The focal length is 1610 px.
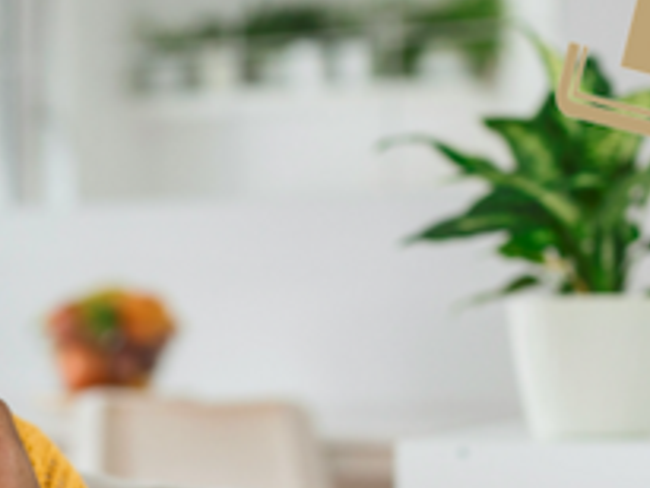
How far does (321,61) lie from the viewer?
11.2ft

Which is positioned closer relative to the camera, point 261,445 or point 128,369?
point 261,445

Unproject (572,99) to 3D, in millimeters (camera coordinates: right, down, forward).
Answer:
(143, -84, 975)

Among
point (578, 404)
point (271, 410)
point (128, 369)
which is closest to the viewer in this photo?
point (578, 404)

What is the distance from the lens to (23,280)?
3552 millimetres

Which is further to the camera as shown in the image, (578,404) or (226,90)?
(226,90)

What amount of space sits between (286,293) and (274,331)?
0.08 metres

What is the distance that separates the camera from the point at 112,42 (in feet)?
11.6

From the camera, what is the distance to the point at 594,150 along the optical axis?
1.90 meters

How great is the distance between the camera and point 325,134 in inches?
133

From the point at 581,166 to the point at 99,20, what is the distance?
73.2 inches

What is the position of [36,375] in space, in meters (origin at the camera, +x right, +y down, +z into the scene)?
(-0.64, 0.29, 3.55)

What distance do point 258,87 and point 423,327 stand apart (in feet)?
2.04

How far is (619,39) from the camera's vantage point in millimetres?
3202

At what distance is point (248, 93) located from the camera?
3.43 meters

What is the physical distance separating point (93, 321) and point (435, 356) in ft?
2.27

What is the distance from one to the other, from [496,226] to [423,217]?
4.45 ft

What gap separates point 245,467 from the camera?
2596mm

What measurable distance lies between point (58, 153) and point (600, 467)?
198 centimetres

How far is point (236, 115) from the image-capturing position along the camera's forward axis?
3.45 meters

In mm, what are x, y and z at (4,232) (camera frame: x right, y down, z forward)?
(-719, -26, 3572)

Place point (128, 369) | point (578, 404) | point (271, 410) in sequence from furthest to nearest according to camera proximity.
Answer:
point (128, 369) → point (271, 410) → point (578, 404)

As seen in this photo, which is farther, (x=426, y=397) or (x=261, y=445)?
(x=426, y=397)
